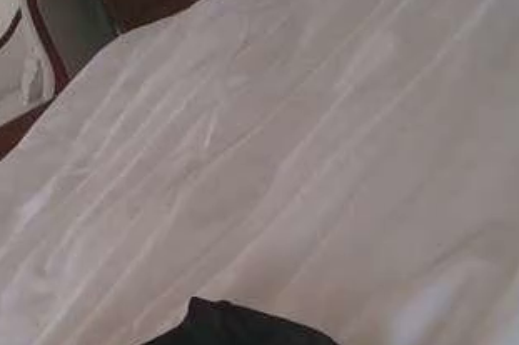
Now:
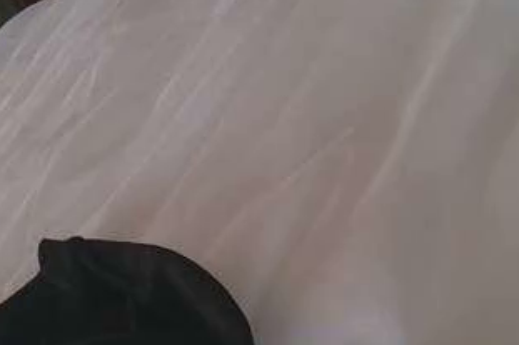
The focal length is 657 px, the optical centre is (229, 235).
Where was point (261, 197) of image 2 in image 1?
[392, 291]
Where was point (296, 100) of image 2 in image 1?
[425, 202]
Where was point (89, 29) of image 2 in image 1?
[204, 72]
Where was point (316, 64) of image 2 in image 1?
[445, 169]
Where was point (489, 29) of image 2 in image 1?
out of view
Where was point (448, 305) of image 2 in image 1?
out of view
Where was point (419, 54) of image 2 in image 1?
out of view
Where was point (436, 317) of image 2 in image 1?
out of view
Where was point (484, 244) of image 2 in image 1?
out of view
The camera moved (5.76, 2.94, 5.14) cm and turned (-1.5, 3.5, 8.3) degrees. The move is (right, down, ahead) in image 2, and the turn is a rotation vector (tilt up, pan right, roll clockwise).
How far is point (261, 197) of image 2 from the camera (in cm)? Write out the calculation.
Same point in image 1: (392, 291)
Lens distortion: small
With the camera's turn undone = (392, 291) rotated by (1.5, -3.5, -8.3) degrees = (355, 252)
Disparity in x = 355 - 261 = 94 px
Pixels from centre = 355 - 229 = 126 px
Depth = (focal length * move right - pixels from centre * move ahead) / disparity = (657 * 5.76 - 126 * 5.14) / 94 = (3784.32 - 647.64) / 94 = 3136.68 / 94 = 33.4 cm
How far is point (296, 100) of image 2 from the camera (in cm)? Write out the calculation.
Same point in image 1: (425, 202)
Lens distortion: small
With the camera's turn undone = (425, 202) rotated by (1.5, -3.5, -8.3) degrees = (375, 161)
Disparity in x = 375 - 296 = 79 px
Pixels from centre = 375 - 229 = 146 px
Depth = (focal length * move right - pixels from centre * move ahead) / disparity = (657 * 5.76 - 146 * 5.14) / 79 = (3784.32 - 750.44) / 79 = 3033.88 / 79 = 38.4 cm
